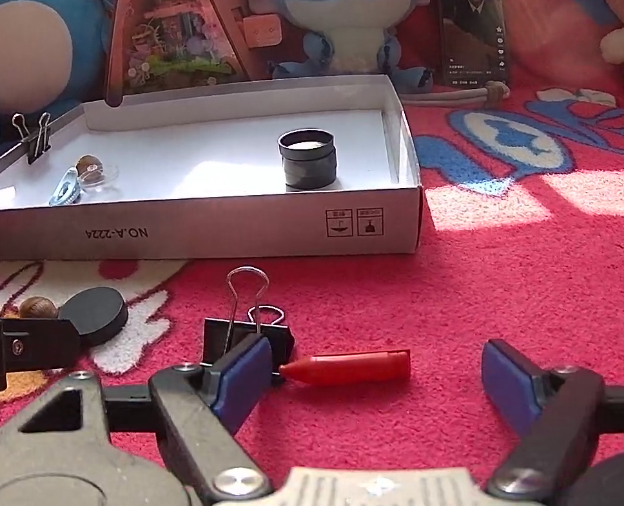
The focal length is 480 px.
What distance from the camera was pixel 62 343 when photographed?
0.558 feet

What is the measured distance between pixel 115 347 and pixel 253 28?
0.379 m

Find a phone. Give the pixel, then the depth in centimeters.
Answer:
(471, 20), 46.3 centimeters

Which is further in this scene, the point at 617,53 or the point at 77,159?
the point at 617,53

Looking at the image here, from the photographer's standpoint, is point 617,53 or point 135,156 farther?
point 617,53

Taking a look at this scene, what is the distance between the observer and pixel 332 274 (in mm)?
219

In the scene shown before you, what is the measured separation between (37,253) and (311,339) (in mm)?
171

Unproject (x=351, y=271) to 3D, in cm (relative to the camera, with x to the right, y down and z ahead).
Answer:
(1.8, 0.9, 22.0)

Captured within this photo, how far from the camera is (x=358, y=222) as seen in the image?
21.8 cm

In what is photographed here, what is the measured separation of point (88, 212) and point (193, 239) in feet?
0.189

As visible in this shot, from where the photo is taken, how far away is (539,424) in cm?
7.0

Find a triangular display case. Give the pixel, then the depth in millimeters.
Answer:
(166,4), 436 millimeters

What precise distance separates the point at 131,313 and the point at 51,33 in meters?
0.381

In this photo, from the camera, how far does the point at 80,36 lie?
0.434 meters

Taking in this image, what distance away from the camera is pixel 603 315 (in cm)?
17.1

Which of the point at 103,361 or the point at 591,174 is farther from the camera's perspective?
the point at 591,174

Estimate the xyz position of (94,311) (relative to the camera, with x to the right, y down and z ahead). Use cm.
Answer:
(-9.7, 2.6, 19.6)

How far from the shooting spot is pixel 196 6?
17.01 inches

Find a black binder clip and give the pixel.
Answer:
(248, 326)

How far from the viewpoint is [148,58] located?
1.517 ft
